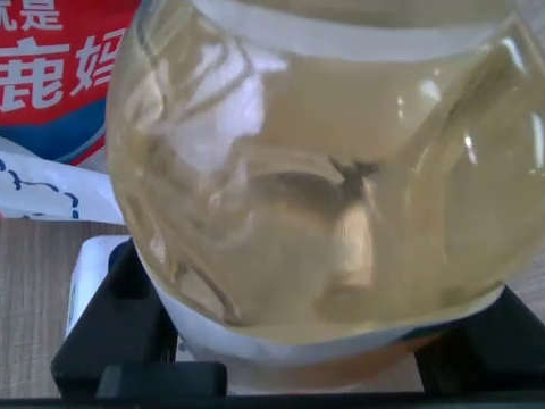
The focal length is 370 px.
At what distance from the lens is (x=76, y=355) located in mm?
70

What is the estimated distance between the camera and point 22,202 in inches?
6.04

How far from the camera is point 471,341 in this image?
0.239 ft

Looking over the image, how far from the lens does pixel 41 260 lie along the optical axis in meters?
0.183

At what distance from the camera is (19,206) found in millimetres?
153

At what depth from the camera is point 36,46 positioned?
0.494ft

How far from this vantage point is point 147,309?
0.262ft

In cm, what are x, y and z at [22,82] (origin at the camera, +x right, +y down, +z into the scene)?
(-11.2, -5.5, 15.8)

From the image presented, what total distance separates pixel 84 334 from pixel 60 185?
0.111 m

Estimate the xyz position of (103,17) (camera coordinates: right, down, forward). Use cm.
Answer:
(-7.6, -8.5, 16.2)

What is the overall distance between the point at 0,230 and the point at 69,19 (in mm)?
110

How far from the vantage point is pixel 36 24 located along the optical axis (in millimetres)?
145

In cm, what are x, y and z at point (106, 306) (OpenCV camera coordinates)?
(-3.7, 2.2, 7.9)

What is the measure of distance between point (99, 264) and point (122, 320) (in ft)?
0.350

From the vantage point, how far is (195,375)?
6.5 centimetres
